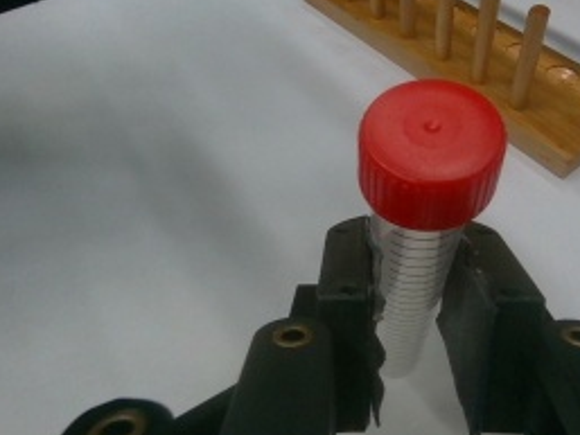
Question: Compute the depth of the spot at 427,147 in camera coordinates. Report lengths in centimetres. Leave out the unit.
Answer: 5.9

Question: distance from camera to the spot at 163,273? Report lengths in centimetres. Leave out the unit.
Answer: 24.7

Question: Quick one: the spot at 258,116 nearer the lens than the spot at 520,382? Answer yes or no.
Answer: No.

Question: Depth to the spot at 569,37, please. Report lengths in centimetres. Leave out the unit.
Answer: 31.0

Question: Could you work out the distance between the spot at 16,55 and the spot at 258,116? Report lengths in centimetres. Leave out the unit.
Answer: 19.9

